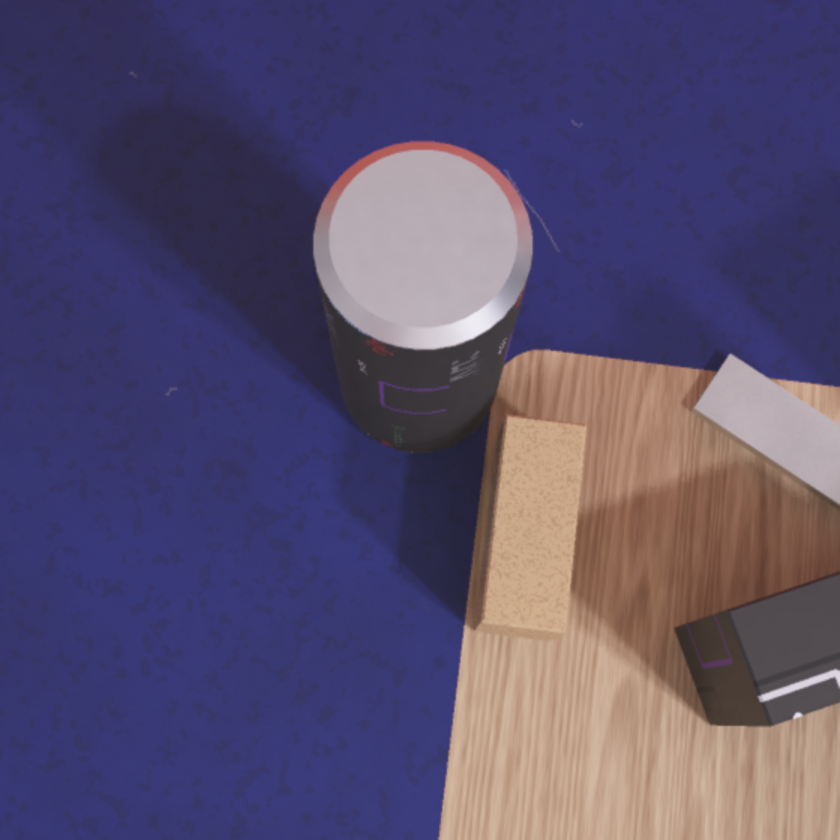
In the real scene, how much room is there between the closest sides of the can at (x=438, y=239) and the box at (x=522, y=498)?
approx. 0.3 in
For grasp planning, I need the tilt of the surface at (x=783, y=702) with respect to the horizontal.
approx. 0 deg
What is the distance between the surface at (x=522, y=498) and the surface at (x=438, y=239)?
approx. 4.2 in
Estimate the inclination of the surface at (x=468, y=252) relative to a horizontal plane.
approx. 0 deg
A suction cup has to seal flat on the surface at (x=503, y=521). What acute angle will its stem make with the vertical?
approx. 2 deg
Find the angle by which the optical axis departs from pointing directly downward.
approx. 13 deg
